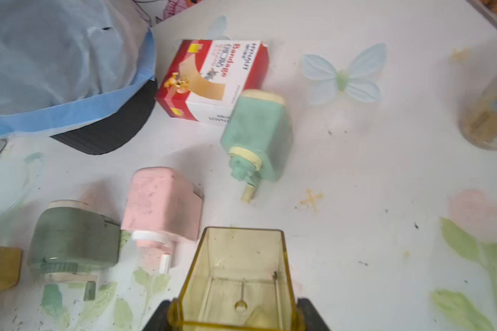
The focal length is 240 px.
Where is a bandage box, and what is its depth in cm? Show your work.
Location: (215, 69)
Edge pixels: (168, 70), (260, 87)
Size in pixels = √((260 − 168)² + (87 − 70)²) = 94 px
Physical size ≈ 13.6 cm
Distance from the camera = focal length × physical size / size in pixels = 240 × 13.6 / 94 = 34.7 cm
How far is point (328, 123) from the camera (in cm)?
29.2
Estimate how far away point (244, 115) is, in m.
0.235
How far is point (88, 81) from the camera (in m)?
0.285
